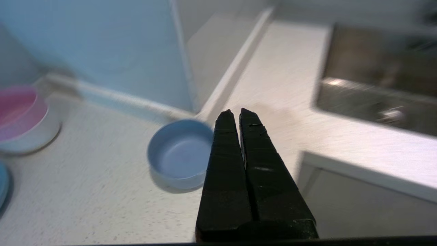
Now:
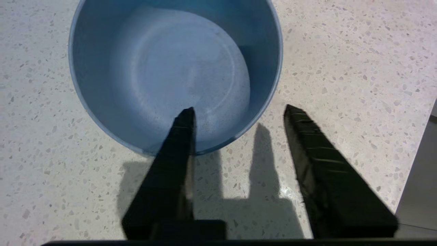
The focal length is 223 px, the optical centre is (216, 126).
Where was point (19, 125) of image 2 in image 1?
[106, 198]
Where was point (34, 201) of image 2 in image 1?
[117, 232]
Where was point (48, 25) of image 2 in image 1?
[116, 149]
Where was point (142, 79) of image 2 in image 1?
[164, 168]
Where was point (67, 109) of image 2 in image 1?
[129, 187]
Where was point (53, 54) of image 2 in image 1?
[120, 162]
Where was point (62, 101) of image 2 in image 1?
[126, 184]
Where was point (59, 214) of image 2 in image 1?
[130, 236]
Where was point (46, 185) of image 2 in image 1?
[122, 223]
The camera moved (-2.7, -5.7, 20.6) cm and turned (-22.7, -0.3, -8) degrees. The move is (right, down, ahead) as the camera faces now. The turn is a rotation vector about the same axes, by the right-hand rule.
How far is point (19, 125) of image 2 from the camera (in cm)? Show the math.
Match in image 1: (106, 198)
Lens distortion: small
Corrected for the turn = (106, 198) rotated by (22.7, 0.3, 8) degrees = (108, 92)
Disparity in x = 108 - 19 = 89 px
Pixels from centre = 108 - 216 = -108 px
Depth = (focal length * move right - pixels from centre * move ahead) / disparity = (223 * (-2.7) - (-108) * 20.6) / 89 = (-602.1 - (-2224.8)) / 89 = 1622.7 / 89 = 18.2 cm
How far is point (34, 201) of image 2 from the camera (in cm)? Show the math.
Match in image 1: (117, 232)
Lens distortion: small
Corrected for the turn = (117, 232) rotated by (22.7, 0.3, 8) degrees = (120, 124)
Disparity in x = 120 - 34 = 86 px
Pixels from centre = 120 - 216 = -96 px
Depth = (focal length * move right - pixels from centre * move ahead) / disparity = (223 * (-2.7) - (-96) * 20.6) / 86 = (-602.1 - (-1977.6)) / 86 = 1375.5 / 86 = 16.0 cm
